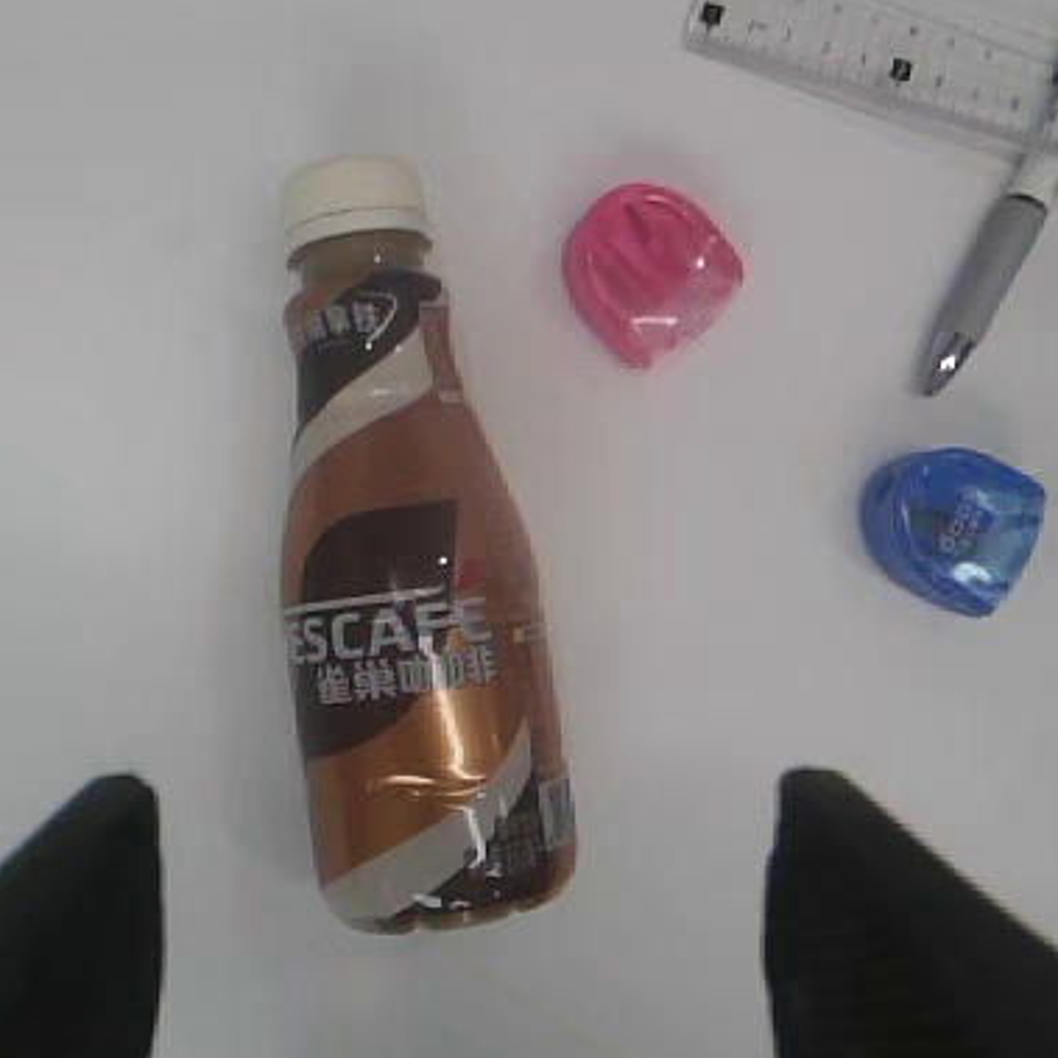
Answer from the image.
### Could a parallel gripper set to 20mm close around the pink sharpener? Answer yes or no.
no

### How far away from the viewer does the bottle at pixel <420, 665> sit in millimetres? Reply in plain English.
From the lens, the bottle at pixel <420, 665> is about 277mm away.

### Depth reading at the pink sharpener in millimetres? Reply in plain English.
Relative to the camera, the pink sharpener sits at a depth of 333mm.

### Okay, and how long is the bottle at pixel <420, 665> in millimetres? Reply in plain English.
The maximum extent of the bottle at pixel <420, 665> is roughly 164mm.

